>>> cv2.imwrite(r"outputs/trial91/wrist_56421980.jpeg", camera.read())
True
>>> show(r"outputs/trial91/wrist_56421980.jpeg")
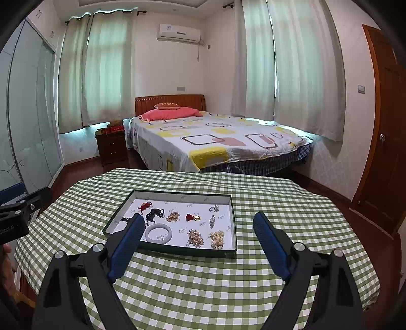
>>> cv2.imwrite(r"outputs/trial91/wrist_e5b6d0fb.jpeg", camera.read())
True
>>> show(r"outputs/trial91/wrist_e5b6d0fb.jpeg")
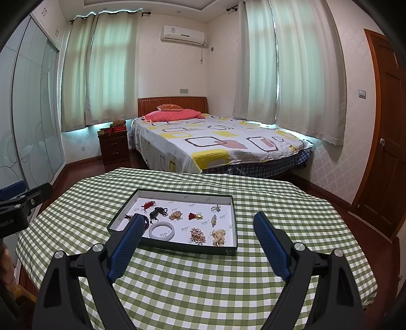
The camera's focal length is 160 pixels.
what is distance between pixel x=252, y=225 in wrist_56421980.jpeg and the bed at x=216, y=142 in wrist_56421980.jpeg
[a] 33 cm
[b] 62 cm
[b]
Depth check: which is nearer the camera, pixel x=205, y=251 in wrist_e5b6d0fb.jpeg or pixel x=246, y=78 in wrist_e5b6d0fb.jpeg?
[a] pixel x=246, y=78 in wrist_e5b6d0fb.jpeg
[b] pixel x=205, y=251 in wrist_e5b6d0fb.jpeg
[b]
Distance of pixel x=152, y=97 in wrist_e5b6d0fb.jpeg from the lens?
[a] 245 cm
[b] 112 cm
[a]
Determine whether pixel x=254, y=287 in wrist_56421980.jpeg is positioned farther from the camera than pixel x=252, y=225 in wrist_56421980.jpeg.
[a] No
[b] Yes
[a]
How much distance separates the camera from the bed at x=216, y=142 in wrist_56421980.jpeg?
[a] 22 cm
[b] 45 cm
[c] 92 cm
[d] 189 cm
[c]
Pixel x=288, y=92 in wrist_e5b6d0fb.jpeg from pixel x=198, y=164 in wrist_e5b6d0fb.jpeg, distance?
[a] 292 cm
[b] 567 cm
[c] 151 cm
[c]
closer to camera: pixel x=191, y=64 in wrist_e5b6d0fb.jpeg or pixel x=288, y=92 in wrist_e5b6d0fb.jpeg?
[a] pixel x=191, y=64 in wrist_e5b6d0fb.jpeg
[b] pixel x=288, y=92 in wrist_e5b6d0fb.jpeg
[b]
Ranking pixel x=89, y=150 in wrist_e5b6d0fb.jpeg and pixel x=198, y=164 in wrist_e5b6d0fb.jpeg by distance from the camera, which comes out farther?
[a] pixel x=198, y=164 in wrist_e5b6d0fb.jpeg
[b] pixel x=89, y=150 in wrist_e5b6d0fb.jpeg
[b]
